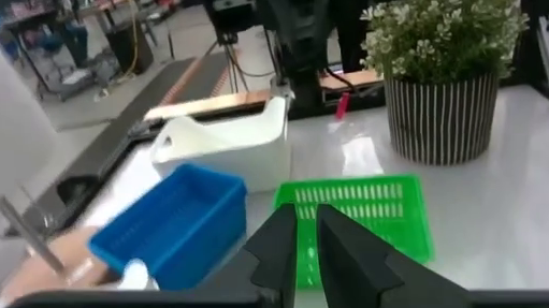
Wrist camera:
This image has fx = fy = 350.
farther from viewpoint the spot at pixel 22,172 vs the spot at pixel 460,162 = the spot at pixel 460,162
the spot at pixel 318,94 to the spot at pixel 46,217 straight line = 49.3 centimetres
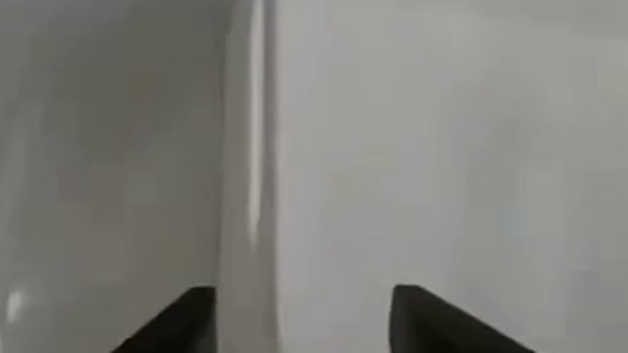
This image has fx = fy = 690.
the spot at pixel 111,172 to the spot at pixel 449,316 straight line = 12.7 centimetres
